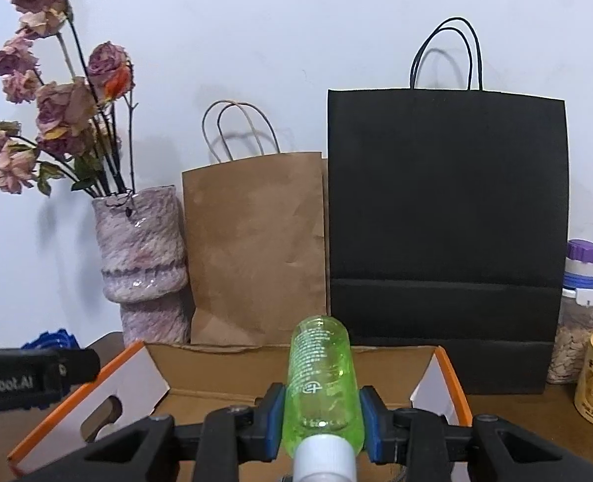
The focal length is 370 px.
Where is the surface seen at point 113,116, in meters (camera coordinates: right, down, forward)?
(-0.220, -0.158, 0.389)

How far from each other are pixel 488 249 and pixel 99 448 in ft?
1.178

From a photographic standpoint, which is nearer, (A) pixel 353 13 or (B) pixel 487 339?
(B) pixel 487 339

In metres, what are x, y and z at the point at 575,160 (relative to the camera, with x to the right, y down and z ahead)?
(0.365, -0.128, 0.380)

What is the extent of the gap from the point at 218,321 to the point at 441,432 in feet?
1.465

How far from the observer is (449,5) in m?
0.393

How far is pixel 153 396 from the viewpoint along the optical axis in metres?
0.364

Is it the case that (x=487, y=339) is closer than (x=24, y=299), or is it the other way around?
(x=487, y=339)

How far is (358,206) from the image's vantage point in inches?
14.48

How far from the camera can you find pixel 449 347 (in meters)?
0.357

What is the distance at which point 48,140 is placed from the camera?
13.98 inches

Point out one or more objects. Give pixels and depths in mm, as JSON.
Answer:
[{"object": "white cap", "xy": [324, 465], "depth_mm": 88}, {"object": "tall black paper bag", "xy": [446, 226], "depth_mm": 344}]

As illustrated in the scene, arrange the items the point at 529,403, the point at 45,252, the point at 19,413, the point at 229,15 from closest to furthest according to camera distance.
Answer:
the point at 529,403
the point at 19,413
the point at 229,15
the point at 45,252

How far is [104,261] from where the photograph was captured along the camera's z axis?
45.9cm

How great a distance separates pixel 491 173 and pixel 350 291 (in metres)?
0.191

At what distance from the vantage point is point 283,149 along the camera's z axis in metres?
0.494

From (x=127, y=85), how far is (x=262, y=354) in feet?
1.006

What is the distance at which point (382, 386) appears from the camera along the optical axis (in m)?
0.345
